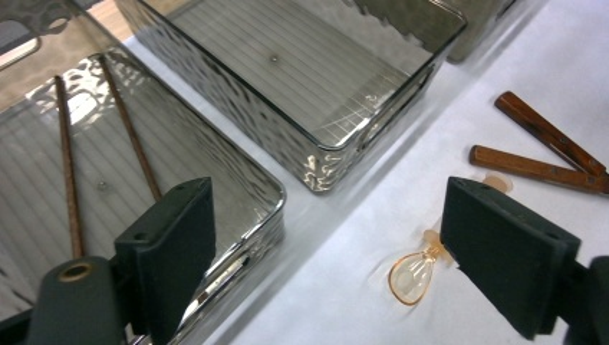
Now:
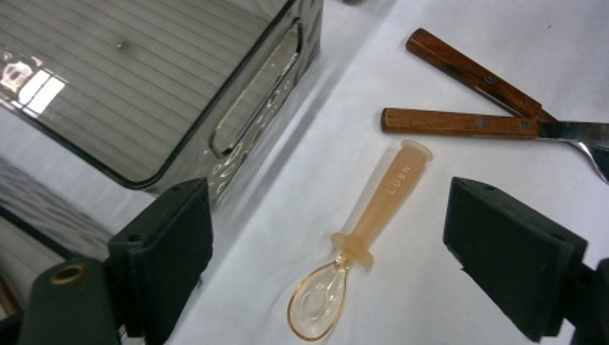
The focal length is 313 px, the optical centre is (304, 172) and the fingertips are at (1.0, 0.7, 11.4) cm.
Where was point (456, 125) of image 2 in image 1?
[532, 169]
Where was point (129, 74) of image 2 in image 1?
[276, 79]
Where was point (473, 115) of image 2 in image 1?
[547, 165]
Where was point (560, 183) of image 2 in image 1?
out of view
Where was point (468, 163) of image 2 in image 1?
[539, 201]
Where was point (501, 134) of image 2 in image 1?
[570, 183]
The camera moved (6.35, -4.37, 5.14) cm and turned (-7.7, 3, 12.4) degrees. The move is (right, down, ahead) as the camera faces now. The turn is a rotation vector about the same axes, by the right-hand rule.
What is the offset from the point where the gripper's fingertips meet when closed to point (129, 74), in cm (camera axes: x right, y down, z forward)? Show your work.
Same point in image 1: (276, 79)
Lens distortion: small
Corrected for the turn = (276, 79) rotated by (7.7, -3, -12.4) degrees = (232, 41)
Parallax in x = 232 - 129 = 103 px
Pixels from centre = 232 - 304 = -72 px
Depth = (focal length · move right - pixels from centre · move ahead) / parallax = (313 · 6.35 - (-72) · 5.14) / 103 = (1987.55 - (-370.08)) / 103 = 2357.63 / 103 = 22.9 cm
Right of the camera ≈ -12.9 cm
Down from the camera ≈ -7.3 cm
Offset = (right, down, depth) - fingertips = (-12.9, -7.3, 22.9) - (1.0, 0.7, 11.4) = (-13.9, -8.0, 11.5) cm
Is that point where the fingertips would close? no
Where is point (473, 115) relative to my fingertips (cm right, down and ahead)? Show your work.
Same point in image 1: (547, 165)
Lens distortion: too large to triangulate
Depth ≈ 20.1 cm
Right of the camera = (x - centre x) · depth / focal length = (473 - 304) · 20.1 / 313 = 10.9 cm
Down from the camera = (y - centre y) · depth / focal length = (115 - 172) · 20.1 / 313 = -3.7 cm
Offset = (right, down, depth) - fingertips = (10.9, -3.7, 20.1) - (1.0, 0.7, 11.4) = (9.9, -4.4, 8.7) cm
Is that point where the fingertips would close? no
